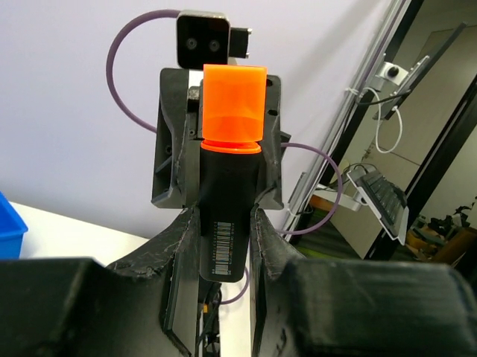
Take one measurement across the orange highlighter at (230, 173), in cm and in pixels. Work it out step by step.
True span ≈ 2.5 cm
Opposite edges: (199, 172), (257, 175)
Span in pixels = √((257 − 199)² + (175 − 172)²) = 58 px
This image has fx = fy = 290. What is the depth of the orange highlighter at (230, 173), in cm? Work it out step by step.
Distance = focal length × true span / span in pixels = 290 × 2.5 / 58 = 12.5 cm
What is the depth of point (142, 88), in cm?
69.2
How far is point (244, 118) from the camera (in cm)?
12.0
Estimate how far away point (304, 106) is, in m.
0.738
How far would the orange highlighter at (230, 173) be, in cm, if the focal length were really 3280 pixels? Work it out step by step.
Distance = focal length × true span / span in pixels = 3280 × 2.5 / 58 = 141.4 cm
